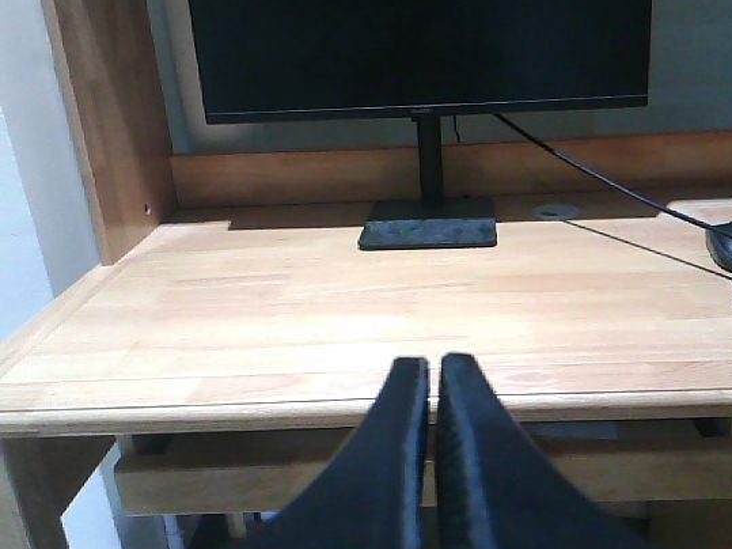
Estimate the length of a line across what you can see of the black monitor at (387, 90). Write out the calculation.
True size ≈ 52.7 cm
Endpoints: (201, 90), (647, 90)
Size in the image = 647 - 201 = 446 px
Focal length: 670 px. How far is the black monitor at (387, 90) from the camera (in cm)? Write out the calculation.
Distance from the camera = focal length * true size / size in the image = 670 * 52.7 / 446 = 79.2 cm
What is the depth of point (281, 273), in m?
0.764
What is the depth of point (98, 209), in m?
0.783
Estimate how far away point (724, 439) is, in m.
0.556
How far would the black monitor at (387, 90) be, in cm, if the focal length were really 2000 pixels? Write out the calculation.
Distance from the camera = focal length * true size / size in the image = 2000 * 52.7 / 446 = 236.3 cm
